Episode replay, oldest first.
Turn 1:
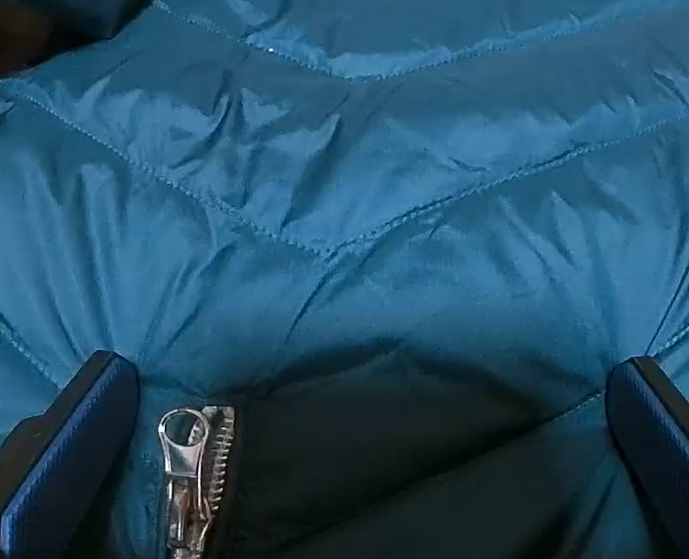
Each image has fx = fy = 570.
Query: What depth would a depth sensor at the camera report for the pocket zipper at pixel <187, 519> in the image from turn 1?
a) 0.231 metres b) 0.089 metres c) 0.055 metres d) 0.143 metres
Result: b)
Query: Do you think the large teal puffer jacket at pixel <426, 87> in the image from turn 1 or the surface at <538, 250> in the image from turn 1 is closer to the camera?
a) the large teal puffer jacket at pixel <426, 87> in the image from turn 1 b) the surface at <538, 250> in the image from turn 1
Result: b)
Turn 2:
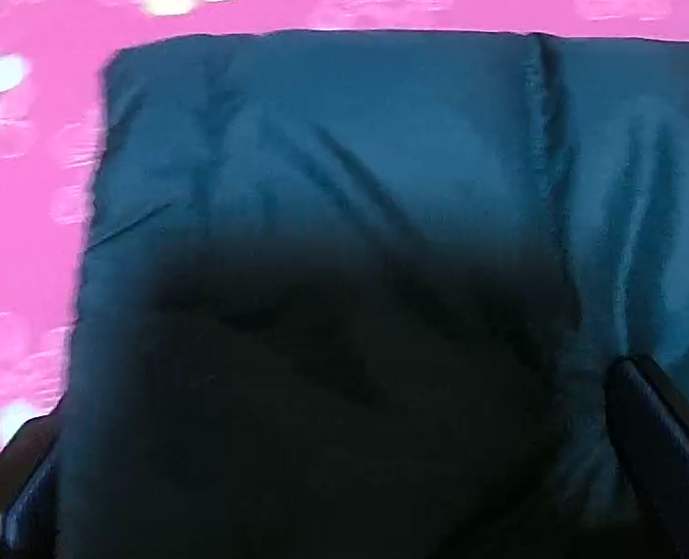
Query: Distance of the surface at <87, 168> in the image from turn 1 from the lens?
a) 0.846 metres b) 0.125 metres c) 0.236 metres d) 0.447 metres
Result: b)
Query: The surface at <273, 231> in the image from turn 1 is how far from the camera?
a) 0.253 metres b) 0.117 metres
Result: b)
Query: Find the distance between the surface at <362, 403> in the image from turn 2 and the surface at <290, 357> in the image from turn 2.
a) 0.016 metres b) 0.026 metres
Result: a)
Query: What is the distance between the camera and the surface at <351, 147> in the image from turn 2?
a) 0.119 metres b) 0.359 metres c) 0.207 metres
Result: a)
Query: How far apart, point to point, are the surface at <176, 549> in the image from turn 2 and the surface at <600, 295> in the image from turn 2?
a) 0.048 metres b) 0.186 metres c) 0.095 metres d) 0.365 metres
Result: c)
